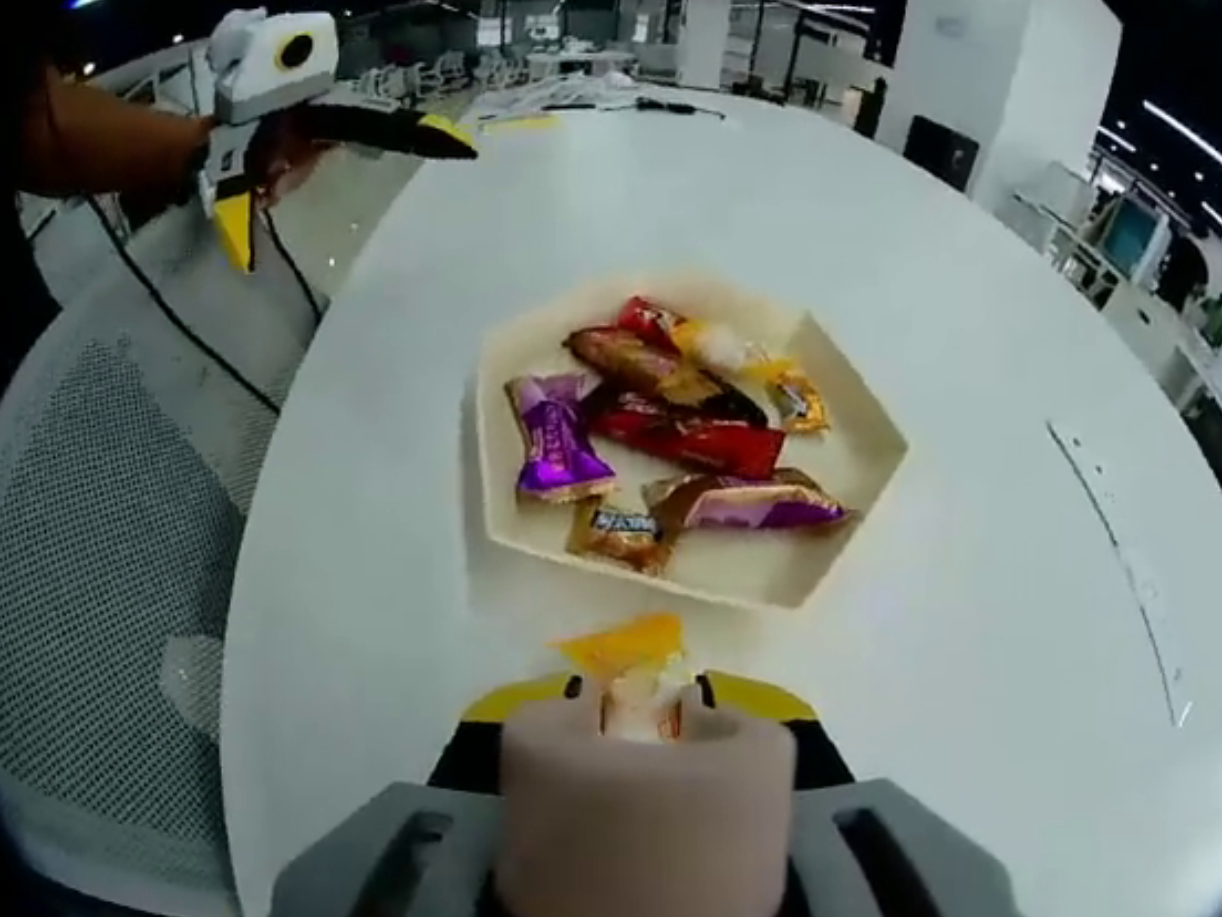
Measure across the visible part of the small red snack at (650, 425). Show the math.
Actual size ≈ 9.5 cm
Opposite edges: (580, 406), (774, 459)
Apparent size = sqrt((774 - 580)^2 + (459 - 406)^2) = 201 px
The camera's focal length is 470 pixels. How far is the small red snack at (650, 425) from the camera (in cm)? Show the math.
Depth = focal length * actual size / apparent size = 470 * 9.5 / 201 = 22.2 cm
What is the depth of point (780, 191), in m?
0.513
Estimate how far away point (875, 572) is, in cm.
20.2
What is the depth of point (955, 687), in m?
0.166
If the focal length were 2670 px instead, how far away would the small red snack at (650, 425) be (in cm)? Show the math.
Depth = focal length * actual size / apparent size = 2670 * 9.5 / 201 = 126.2 cm
